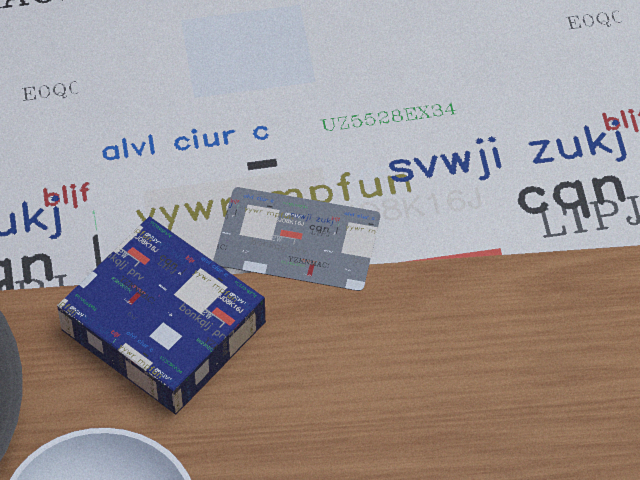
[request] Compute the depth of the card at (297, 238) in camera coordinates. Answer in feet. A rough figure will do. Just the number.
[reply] 4
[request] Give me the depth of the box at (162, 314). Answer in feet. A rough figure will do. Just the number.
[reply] 4
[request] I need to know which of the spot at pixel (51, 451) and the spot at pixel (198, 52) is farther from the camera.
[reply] spot at pixel (198, 52)
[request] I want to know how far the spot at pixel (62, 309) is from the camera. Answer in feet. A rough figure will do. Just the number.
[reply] 4
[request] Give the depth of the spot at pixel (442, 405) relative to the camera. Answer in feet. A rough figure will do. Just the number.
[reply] 4
